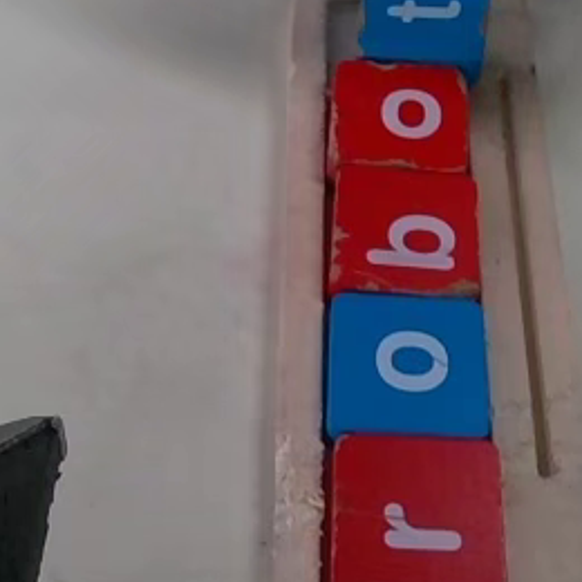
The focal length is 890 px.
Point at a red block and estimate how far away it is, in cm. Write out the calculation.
Location: (412, 511)
Edge pixels: (330, 520), (502, 528)
Apparent size = √((502 - 330)² + (528 - 520)²) = 172 px
Actual size ≈ 3.0 cm
Distance from the camera = focal length × actual size / apparent size = 890 × 3.0 / 172 = 15.5 cm
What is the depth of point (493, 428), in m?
0.172
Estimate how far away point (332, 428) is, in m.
0.160
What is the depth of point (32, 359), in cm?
17.7
